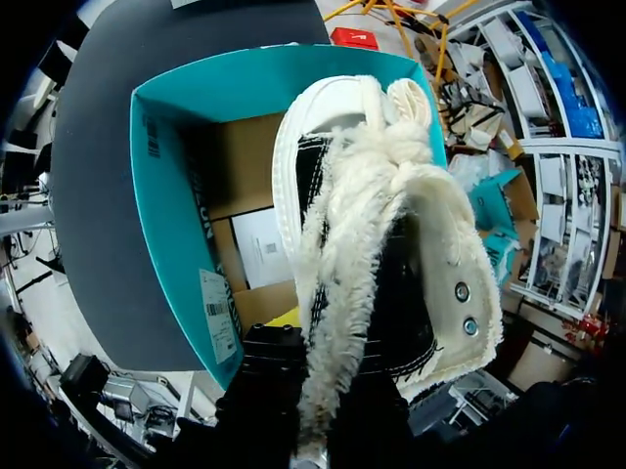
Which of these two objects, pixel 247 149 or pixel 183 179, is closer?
pixel 183 179

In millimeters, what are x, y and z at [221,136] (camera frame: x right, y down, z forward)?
(-133, -137, 252)

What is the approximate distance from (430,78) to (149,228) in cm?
194.6

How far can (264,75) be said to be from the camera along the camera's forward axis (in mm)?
153

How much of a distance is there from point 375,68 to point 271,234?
0.848 feet

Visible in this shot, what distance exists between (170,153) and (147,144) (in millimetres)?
49

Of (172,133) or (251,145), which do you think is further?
(251,145)

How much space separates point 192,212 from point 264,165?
0.120 m

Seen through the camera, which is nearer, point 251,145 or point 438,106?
point 251,145

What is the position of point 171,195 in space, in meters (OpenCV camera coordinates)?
(-0.142, -0.036, 0.169)

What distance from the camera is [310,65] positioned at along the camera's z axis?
5.94 inches

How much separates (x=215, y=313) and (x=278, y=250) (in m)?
0.132

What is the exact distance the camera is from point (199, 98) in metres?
0.153

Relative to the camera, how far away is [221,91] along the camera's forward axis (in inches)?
6.21

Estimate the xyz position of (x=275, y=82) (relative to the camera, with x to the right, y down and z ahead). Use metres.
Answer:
(-0.040, -0.156, 0.172)

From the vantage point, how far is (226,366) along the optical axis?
187mm

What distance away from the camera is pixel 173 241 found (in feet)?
0.524

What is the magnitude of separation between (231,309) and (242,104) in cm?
27.8

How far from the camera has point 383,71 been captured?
0.169 metres

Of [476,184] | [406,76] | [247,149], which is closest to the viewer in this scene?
[406,76]

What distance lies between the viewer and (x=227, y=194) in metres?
0.272

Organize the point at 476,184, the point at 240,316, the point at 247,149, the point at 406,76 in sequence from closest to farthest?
1. the point at 406,76
2. the point at 247,149
3. the point at 240,316
4. the point at 476,184

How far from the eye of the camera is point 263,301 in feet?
1.015
